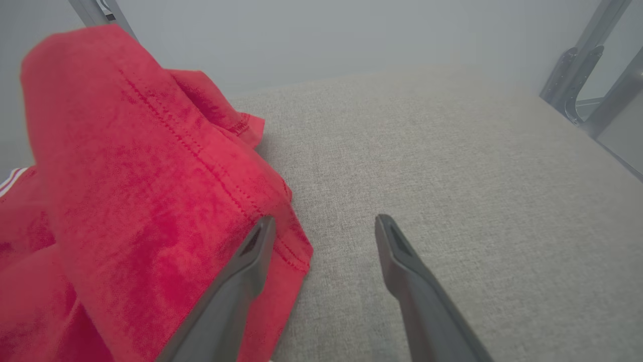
Which of these two is further from the camera: pixel [570, 335], pixel [506, 119]?
Answer:
pixel [506, 119]
What's the z-distance of pixel [389, 195] from the camera (inches)?
Answer:
6.3 inches
Check whether the distance from the camera to pixel [402, 170] exceeds 10 inches.
Answer:
no
What is the direct line distance between pixel [506, 119] and pixel [570, 335] (inches)?
Answer:
6.8 inches
Can you tell how far pixel [339, 183] is from the camera (inches)?
Answer:
6.7 inches
Note to self: check how much farther pixel [154, 18] is from the camera than pixel [392, 231]. Use inches.
Answer:
14.0 inches
